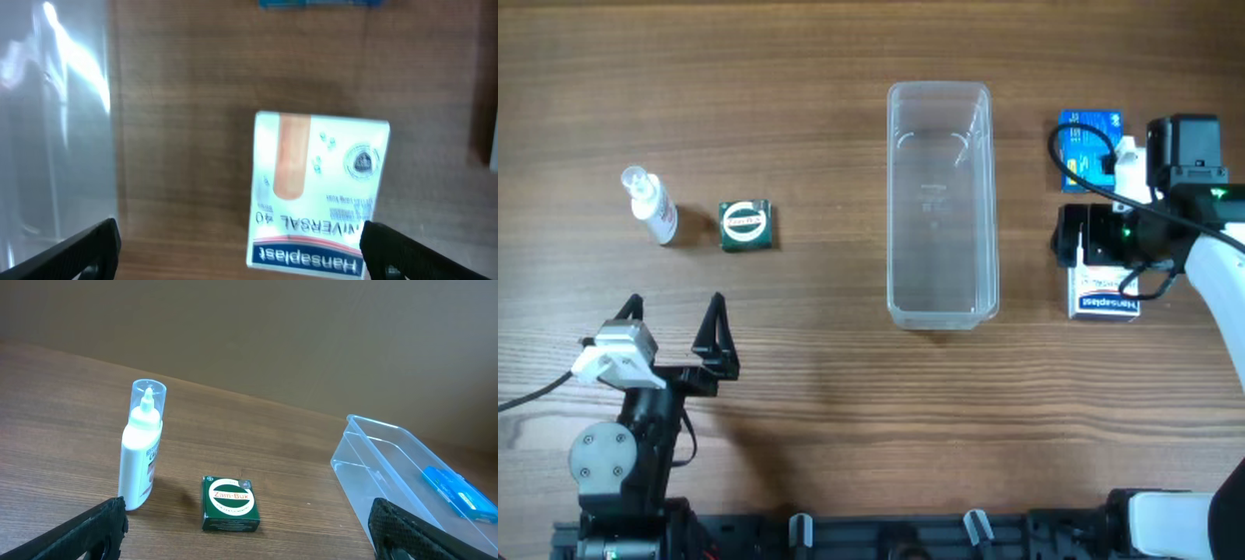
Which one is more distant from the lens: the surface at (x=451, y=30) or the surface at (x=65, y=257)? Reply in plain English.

Out of the surface at (x=451, y=30) and the surface at (x=65, y=257), the one further from the camera is the surface at (x=451, y=30).

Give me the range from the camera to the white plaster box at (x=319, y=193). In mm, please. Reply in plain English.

In this image, the depth of the white plaster box at (x=319, y=193) is roughly 159 mm.

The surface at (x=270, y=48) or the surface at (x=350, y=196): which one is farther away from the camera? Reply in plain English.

Looking at the surface at (x=270, y=48) and the surface at (x=350, y=196), the one further back is the surface at (x=270, y=48).

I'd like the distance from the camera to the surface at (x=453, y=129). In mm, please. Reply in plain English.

The camera sees the surface at (x=453, y=129) at a depth of 186 mm.

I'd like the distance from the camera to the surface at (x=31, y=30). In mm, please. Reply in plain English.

From where the picture was taken, the surface at (x=31, y=30) is about 204 mm away.

